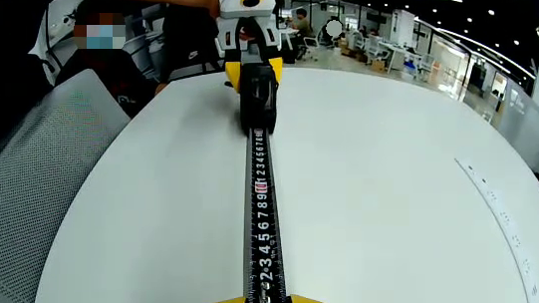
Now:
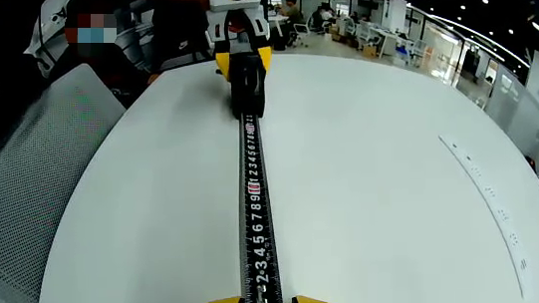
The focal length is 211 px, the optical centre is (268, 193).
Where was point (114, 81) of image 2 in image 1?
[121, 88]
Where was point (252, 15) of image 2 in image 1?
[264, 24]
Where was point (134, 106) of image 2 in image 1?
[139, 114]
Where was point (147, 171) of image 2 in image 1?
[150, 184]
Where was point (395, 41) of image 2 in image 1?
[403, 55]
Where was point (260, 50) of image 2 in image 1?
[271, 61]
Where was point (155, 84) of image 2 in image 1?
[163, 93]
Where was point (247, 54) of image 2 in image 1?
[258, 64]
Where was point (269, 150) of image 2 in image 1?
[278, 167]
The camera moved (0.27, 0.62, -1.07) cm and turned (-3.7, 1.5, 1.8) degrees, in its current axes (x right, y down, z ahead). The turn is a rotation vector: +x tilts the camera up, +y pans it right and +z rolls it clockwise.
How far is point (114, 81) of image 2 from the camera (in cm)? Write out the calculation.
Same point in image 1: (121, 88)
Lens distortion: too large to triangulate
Depth by eye ≈ 67.0 cm
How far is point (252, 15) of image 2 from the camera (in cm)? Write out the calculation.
Same point in image 1: (264, 24)
Lens distortion: too large to triangulate
Depth by eye ≈ 24.0 cm
